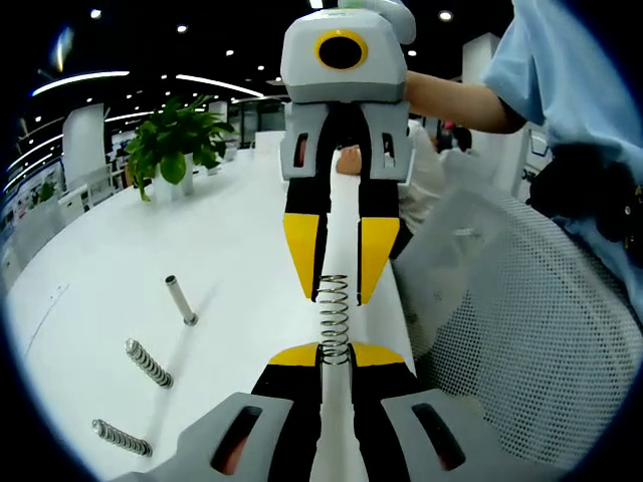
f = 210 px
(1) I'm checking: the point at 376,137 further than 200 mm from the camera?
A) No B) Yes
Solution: A
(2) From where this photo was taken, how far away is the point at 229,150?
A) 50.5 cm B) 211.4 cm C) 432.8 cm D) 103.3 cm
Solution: D
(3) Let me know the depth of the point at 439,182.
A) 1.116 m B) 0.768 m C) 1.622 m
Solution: B
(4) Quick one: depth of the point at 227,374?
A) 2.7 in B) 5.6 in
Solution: B
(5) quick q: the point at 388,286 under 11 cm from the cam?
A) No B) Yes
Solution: A
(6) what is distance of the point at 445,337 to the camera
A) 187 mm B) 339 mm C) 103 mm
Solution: A
